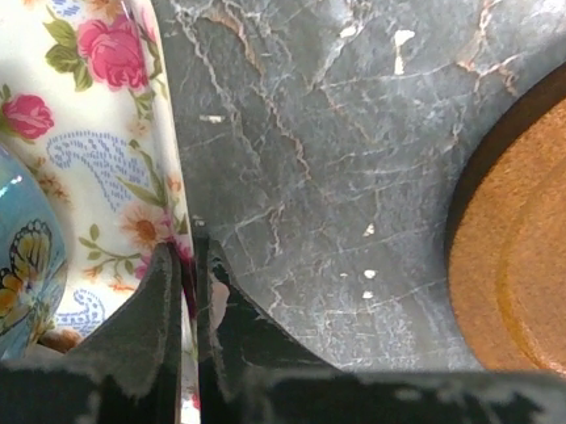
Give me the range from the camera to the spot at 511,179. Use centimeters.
11.5 centimeters

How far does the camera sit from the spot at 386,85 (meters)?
0.118 meters

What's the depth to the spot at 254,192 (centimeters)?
13.8 centimeters

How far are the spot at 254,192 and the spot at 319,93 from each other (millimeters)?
30 millimeters

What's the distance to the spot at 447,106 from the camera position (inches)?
4.7 inches

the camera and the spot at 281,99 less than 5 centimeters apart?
nope

